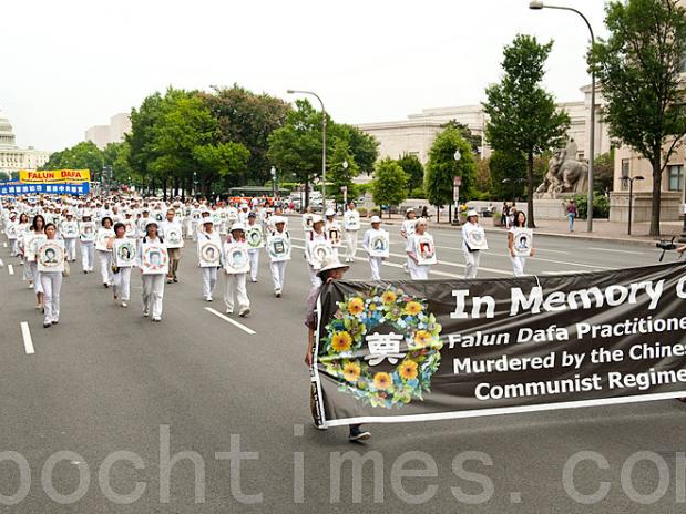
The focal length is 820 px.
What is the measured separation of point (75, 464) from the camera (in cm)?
696

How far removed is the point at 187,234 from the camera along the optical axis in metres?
42.2

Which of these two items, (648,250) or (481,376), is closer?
(481,376)

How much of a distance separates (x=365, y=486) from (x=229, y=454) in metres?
1.41

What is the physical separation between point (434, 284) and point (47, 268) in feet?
28.1

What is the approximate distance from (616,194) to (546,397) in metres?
46.0

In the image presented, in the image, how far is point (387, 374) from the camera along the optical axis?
24.6 feet

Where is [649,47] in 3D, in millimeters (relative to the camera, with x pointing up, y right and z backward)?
(9118, 13322, -35727)

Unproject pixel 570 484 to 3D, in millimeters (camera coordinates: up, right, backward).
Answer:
(-1781, 1776, -6422)

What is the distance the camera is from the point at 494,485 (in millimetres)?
6417

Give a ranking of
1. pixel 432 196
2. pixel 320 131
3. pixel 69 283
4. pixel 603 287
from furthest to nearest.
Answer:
pixel 320 131
pixel 432 196
pixel 69 283
pixel 603 287

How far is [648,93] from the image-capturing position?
36135mm

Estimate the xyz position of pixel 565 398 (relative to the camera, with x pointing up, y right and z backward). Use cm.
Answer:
(-137, 215, -793)

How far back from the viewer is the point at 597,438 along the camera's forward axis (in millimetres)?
7531

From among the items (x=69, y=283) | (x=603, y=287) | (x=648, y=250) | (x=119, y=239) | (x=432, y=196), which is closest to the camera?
(x=603, y=287)

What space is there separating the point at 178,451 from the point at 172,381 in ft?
9.08

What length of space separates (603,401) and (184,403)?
4.38m

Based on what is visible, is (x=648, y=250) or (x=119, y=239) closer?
(x=119, y=239)

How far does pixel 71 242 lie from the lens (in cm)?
2683

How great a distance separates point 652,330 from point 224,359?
5652mm

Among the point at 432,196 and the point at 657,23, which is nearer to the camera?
the point at 657,23

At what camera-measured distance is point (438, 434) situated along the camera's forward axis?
7673mm

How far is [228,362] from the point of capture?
434 inches
